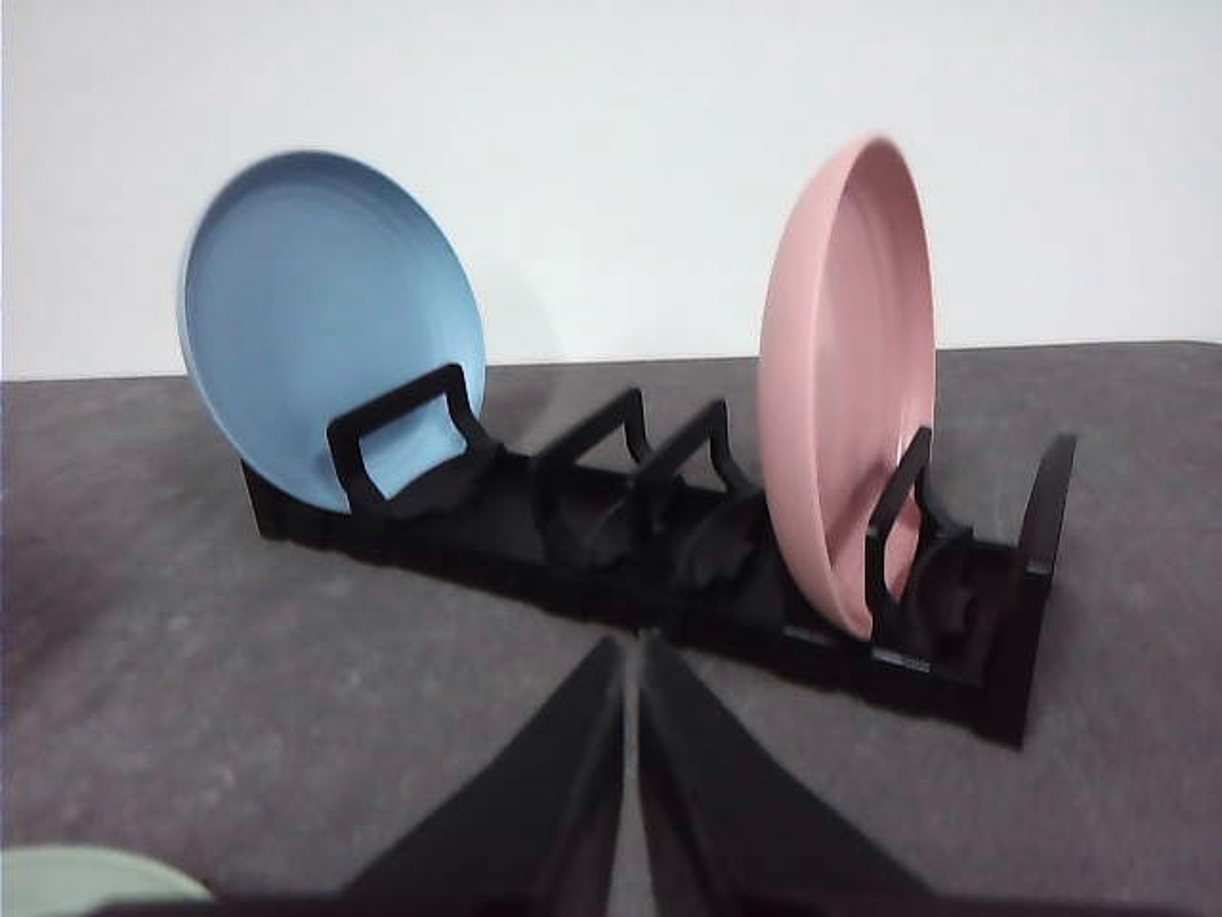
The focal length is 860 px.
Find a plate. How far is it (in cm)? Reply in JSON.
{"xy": [846, 342], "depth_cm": 38.4}
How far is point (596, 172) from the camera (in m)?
0.69
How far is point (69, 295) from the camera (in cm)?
75.4
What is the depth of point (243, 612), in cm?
42.7
